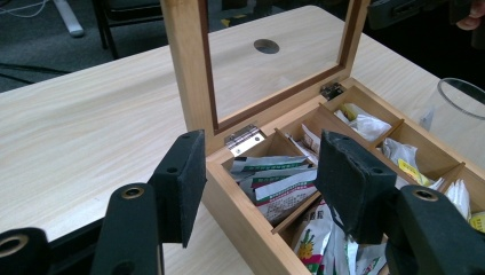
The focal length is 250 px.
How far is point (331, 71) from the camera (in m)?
0.290
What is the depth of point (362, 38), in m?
0.540
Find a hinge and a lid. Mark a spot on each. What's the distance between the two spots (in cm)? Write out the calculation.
Hinge: pixel (248, 136), depth: about 23.1 cm
Lid: pixel (255, 67), depth: about 22.2 cm
Gap in the image plane: about 6.3 cm
Depth gap = 23.1 - 22.2 = 0.9 cm
Distance = sqrt(gap in the image plane^2 + depth gap^2) = sqrt(6.3^2 + 0.9^2) = 6.4 cm
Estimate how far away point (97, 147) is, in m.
0.284
